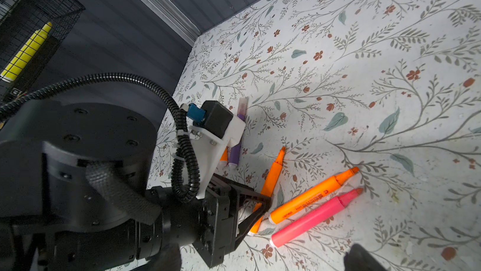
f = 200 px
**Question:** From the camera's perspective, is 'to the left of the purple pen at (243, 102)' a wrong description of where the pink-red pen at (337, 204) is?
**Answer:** Yes

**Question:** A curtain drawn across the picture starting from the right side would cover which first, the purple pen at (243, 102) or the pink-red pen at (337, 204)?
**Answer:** The pink-red pen

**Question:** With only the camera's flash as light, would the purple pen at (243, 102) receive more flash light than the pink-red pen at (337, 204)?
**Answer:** No

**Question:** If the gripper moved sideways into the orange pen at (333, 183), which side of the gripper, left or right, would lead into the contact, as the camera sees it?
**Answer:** Right

